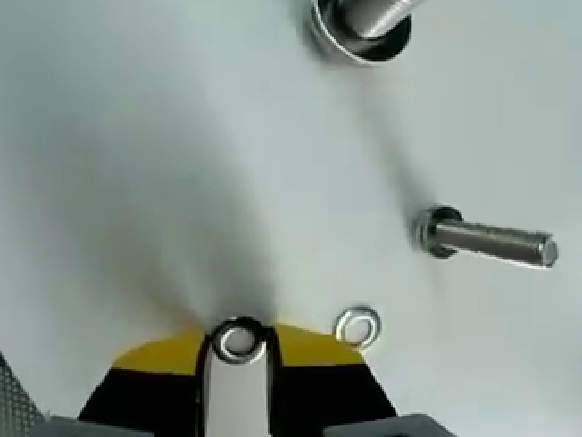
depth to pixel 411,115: 5.4 inches
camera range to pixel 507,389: 6.8 inches
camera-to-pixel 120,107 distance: 4.5 inches
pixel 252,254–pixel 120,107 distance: 2.7 inches
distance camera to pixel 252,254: 5.1 inches
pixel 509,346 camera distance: 6.6 inches
